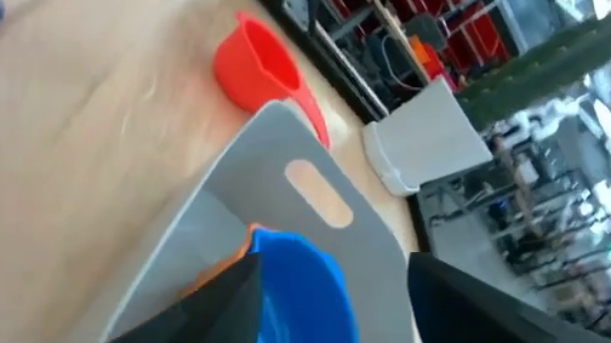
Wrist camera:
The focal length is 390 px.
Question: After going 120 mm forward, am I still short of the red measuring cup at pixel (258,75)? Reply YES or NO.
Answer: YES

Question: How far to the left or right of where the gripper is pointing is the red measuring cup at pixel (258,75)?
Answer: 41 mm to the left

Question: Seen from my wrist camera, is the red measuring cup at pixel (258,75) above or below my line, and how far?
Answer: 40 mm up

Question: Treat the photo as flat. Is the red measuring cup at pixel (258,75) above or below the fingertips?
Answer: above

